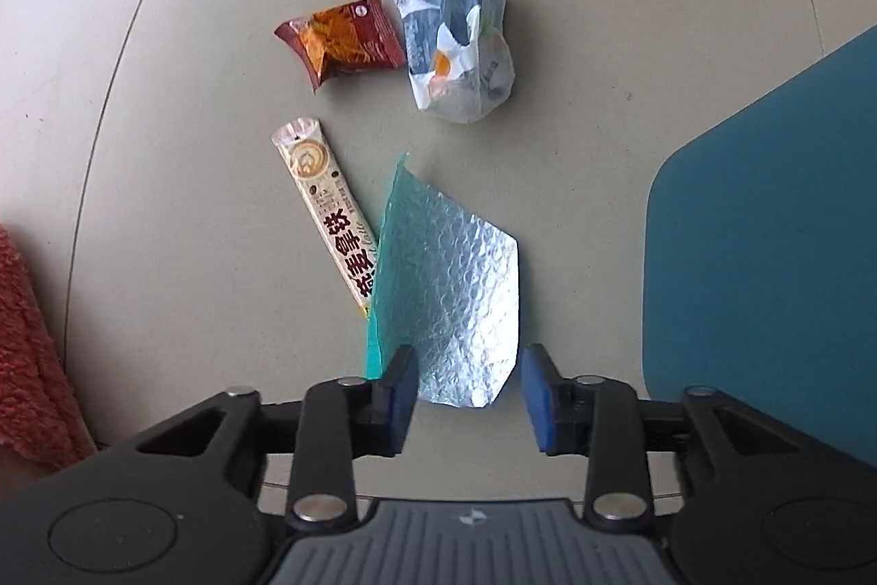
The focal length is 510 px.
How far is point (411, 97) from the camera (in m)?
0.316
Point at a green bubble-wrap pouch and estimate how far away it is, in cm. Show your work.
Position in the image: (449, 286)
Edges: (434, 403), (459, 204)
Size in the image = √((459 − 434)² + (403 − 204)²) = 201 px
Actual size ≈ 11.7 cm
Distance from the camera = focal length × actual size ÷ size in the image = 510 × 11.7 ÷ 201 = 29.7 cm
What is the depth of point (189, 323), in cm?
27.3
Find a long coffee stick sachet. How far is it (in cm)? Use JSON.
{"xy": [330, 214], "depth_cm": 29.0}
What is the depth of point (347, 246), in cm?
28.7
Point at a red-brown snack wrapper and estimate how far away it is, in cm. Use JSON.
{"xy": [340, 44], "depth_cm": 28.6}
